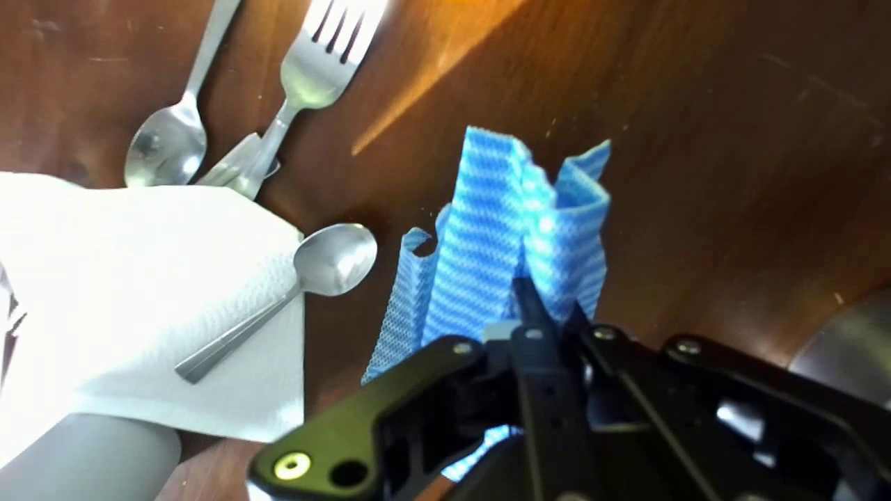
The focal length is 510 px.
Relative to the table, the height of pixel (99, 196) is 1.7 cm.
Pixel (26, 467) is 5.8 cm above the table.
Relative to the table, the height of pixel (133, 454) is 2.8 cm.
